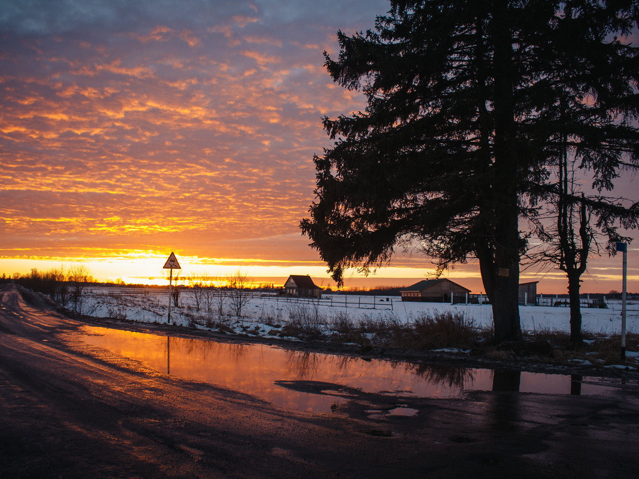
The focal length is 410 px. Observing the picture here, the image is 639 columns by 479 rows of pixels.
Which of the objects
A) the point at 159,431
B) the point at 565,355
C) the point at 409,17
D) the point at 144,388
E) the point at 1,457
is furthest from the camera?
the point at 409,17

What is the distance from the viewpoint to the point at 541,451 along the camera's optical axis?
14.1 feet

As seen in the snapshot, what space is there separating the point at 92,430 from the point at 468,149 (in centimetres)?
1122

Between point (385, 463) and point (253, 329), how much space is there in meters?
14.1

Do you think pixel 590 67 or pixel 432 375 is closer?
pixel 432 375

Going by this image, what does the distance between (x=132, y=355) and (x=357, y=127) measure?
29.4 ft

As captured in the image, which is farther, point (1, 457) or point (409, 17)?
point (409, 17)

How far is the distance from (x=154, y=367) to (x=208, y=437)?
4744mm

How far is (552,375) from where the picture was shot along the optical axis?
29.1 feet

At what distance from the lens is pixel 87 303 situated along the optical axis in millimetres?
36341

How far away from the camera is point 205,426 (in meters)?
4.83

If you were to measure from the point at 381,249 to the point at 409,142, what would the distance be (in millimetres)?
3274

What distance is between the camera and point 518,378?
27.5ft

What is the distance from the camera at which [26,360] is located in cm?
876

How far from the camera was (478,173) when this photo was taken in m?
10.6

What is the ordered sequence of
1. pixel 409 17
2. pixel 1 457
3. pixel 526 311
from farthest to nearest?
1. pixel 526 311
2. pixel 409 17
3. pixel 1 457

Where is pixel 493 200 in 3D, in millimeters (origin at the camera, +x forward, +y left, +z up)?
(10233, -4306, 954)

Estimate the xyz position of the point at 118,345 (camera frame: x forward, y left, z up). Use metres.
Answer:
(11.94, 5.86, -3.09)

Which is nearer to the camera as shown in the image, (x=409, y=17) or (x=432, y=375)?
(x=432, y=375)

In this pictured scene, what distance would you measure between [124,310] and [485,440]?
2801cm

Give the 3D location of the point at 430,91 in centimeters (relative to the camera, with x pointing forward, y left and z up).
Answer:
(1209, -326, 433)

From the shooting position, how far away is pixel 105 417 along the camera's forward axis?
16.7 ft

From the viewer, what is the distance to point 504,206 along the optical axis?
397 inches
